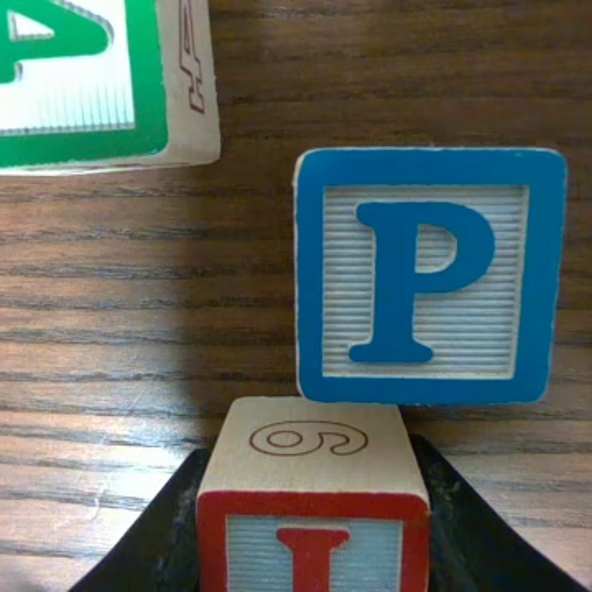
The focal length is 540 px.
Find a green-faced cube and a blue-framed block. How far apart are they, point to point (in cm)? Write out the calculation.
Green-faced cube: pixel (63, 84), depth ≈ 6.0 cm
Blue-framed block: pixel (481, 311), depth ≈ 6.2 cm
Difference across the image ≈ 5.4 cm
Depth difference = 6.2 − 6.0 = 0.2 cm
Straight-line distance = √(difference across the image² + depth difference²) = √(5.4² + 0.2²) = 5.4 cm
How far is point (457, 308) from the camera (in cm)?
6.2
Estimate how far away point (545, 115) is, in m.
0.086
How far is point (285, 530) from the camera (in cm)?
7.0
